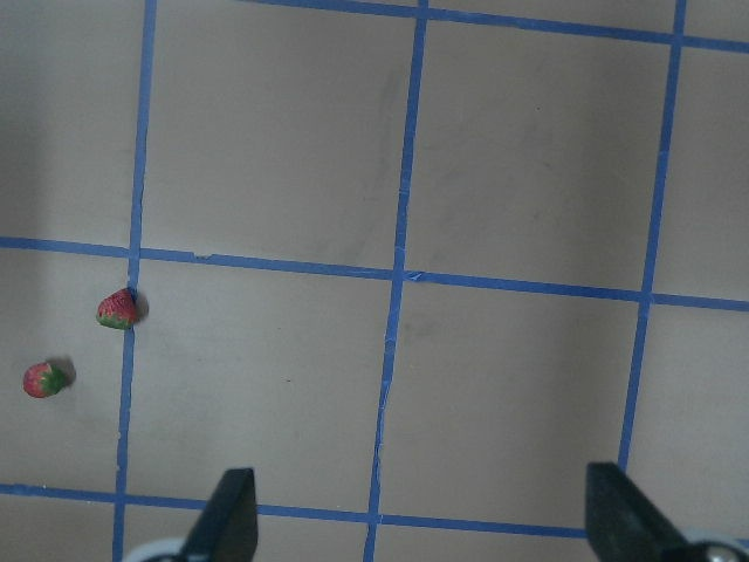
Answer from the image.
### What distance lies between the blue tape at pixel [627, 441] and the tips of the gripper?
44.1 cm.

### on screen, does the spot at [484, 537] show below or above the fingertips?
Below.

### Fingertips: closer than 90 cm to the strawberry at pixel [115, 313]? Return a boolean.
True

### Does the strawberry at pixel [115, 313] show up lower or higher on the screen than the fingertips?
Higher.

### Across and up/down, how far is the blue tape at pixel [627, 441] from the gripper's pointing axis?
Right 22.7 cm, down 13.3 cm.

